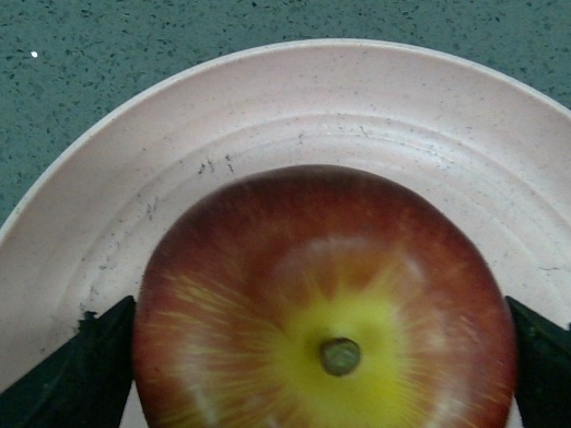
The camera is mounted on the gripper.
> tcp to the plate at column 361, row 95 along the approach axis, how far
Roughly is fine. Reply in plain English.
The plate at column 361, row 95: 0.08 m.
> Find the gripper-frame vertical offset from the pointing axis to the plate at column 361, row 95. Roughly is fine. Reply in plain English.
It's 0.03 m up.
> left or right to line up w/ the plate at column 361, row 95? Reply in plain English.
Should be right.
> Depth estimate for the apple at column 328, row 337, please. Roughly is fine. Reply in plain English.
It's 0.07 m away.
